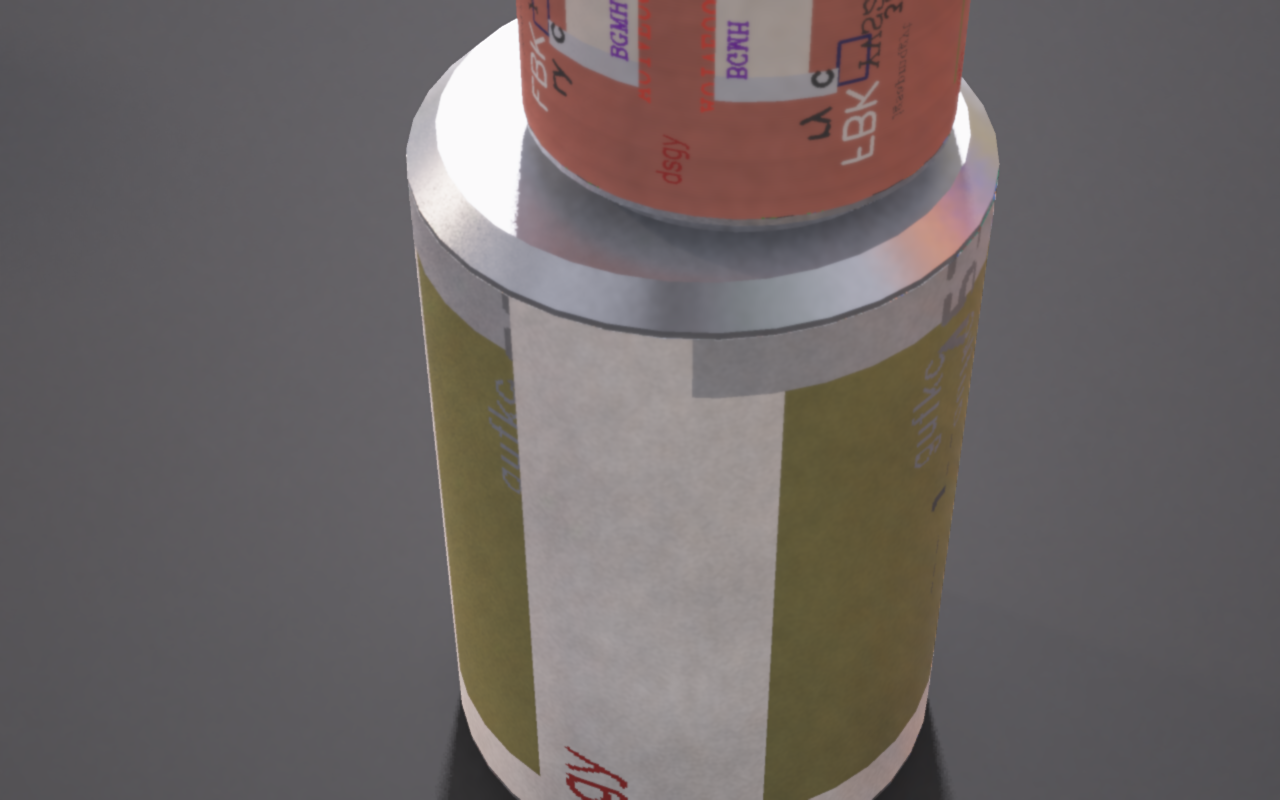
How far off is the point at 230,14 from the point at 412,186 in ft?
0.808

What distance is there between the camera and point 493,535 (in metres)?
0.269

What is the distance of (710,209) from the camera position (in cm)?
23.0

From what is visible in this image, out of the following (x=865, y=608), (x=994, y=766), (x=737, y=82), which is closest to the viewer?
(x=737, y=82)

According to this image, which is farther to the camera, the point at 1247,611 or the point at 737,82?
the point at 1247,611

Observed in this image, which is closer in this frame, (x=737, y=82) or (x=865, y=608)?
(x=737, y=82)

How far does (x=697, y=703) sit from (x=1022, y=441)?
0.119m

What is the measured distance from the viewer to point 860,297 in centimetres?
23.3

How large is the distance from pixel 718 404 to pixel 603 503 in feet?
0.076

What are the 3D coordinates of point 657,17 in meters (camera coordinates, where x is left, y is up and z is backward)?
(-0.002, 0.040, -0.215)

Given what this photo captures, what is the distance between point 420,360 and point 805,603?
14.3 cm

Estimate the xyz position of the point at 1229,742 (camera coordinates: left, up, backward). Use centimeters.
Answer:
(-9.2, -5.3, -31.9)

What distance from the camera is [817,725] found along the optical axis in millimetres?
283

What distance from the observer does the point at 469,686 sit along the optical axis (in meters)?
0.306

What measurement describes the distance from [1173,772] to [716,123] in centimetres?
14.8

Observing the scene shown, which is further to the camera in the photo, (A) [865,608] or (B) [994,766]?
(B) [994,766]

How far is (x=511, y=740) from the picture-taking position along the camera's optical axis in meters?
0.298

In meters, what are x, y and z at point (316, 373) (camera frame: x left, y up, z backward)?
(0.061, 0.005, -0.385)

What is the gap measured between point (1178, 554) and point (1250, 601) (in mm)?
15

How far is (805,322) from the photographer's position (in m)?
0.231

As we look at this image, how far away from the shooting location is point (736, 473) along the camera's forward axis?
24.5 cm

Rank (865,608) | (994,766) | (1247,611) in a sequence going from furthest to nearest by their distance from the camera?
(1247,611) > (994,766) > (865,608)

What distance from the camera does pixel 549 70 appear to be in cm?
23.1
